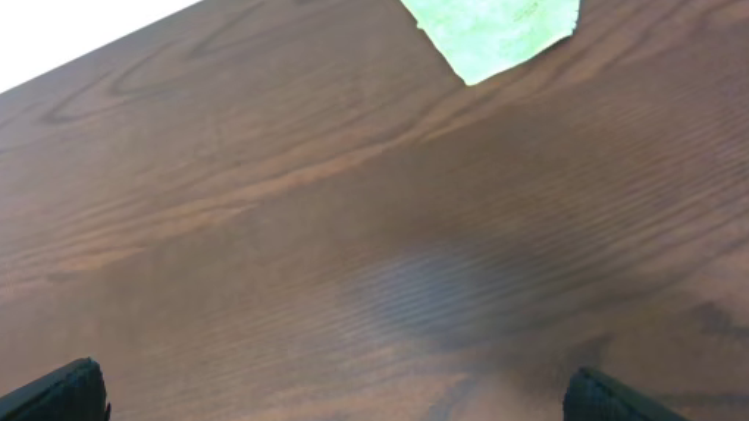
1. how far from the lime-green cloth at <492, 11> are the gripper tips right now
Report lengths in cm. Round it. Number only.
41
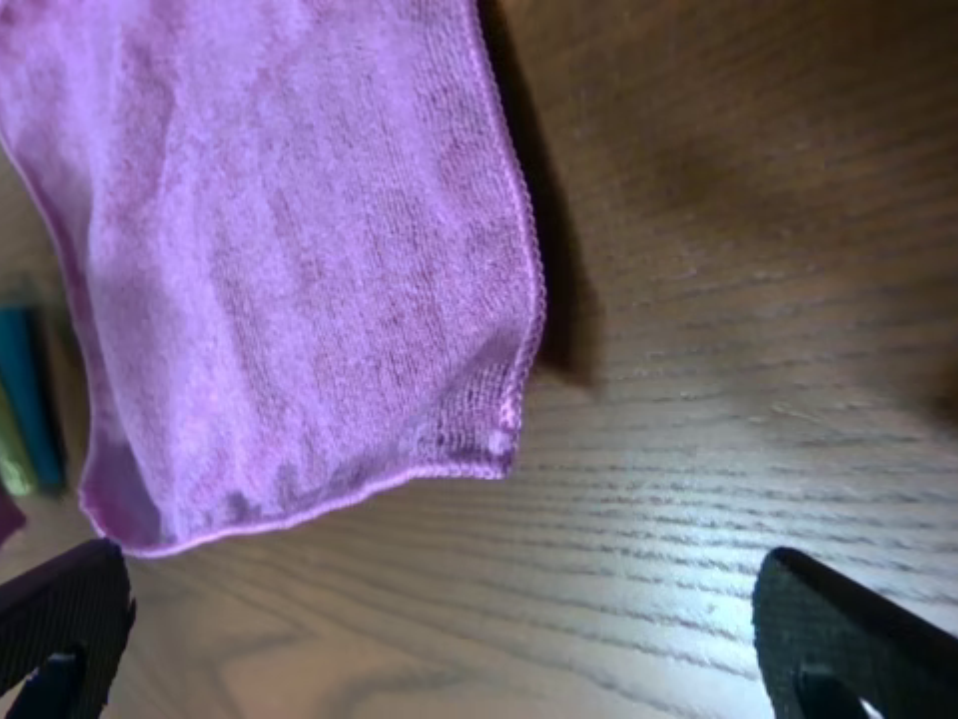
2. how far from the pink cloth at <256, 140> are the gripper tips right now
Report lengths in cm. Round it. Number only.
18
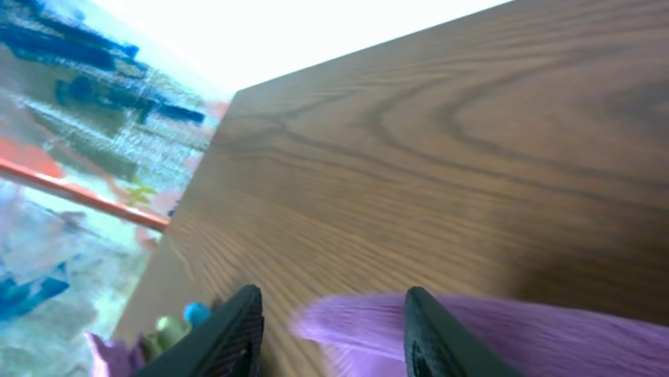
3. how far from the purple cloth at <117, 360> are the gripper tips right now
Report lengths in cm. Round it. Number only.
30
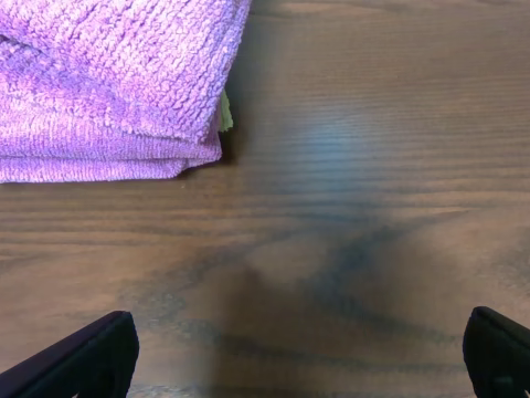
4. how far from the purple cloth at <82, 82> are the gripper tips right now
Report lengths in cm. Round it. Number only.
14
